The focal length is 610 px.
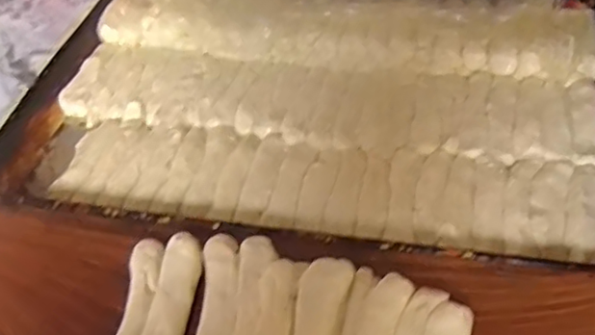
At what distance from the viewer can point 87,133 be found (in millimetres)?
672

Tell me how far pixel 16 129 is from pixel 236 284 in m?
0.339

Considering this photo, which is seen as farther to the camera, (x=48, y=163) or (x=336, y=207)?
(x=48, y=163)

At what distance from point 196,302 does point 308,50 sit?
35.4 centimetres

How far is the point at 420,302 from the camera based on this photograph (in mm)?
428

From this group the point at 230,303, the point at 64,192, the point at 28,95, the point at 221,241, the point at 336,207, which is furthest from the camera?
the point at 28,95

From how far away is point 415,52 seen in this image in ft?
2.236

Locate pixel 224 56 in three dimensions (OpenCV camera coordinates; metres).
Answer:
(-0.083, -0.128, 0.732)

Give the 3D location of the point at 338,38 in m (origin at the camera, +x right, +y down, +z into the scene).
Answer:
(0.048, -0.146, 0.707)

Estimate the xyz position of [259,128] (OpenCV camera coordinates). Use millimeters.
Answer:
(-38, -40, 645)

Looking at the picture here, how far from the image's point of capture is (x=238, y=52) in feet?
2.397

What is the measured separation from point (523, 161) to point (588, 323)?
19.0cm

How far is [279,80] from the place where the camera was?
2.286ft

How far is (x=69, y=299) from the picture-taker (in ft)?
1.598

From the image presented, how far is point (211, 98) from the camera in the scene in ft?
2.247

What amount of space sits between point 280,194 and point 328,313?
176 mm

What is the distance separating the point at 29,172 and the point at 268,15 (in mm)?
312

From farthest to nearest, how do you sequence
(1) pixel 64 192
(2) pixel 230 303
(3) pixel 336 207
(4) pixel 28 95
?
(4) pixel 28 95 → (1) pixel 64 192 → (3) pixel 336 207 → (2) pixel 230 303

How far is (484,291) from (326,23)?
382mm

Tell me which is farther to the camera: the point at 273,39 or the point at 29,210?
the point at 273,39

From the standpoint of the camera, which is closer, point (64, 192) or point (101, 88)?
point (64, 192)

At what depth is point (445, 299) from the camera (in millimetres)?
430

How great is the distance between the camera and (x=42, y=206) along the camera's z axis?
0.571 metres
